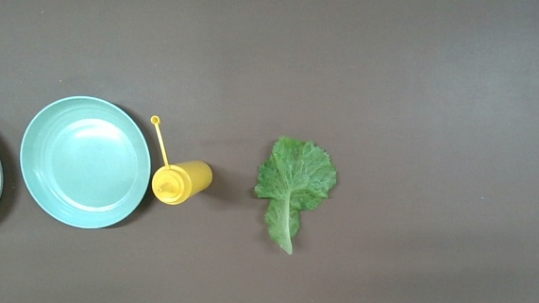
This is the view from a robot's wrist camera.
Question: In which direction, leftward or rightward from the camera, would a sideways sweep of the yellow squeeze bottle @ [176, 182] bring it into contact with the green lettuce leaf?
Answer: rightward

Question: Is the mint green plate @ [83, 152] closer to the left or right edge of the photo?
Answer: left

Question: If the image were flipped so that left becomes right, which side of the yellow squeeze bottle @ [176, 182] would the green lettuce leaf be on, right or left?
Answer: left

